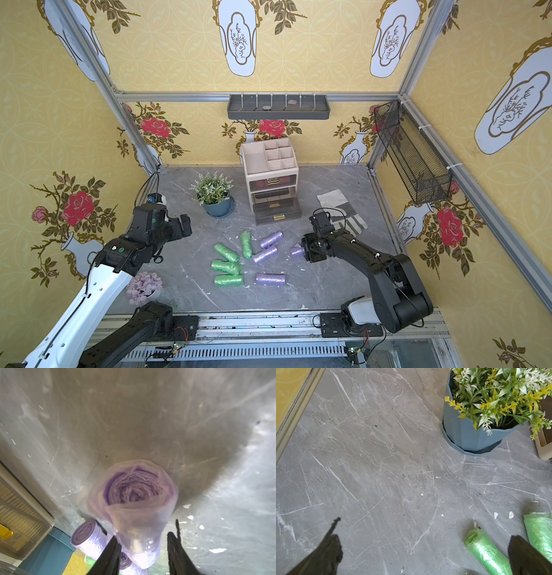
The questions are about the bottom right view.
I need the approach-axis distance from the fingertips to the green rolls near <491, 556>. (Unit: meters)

Estimated 0.099 meters.

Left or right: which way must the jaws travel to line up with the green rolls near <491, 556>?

That's right.

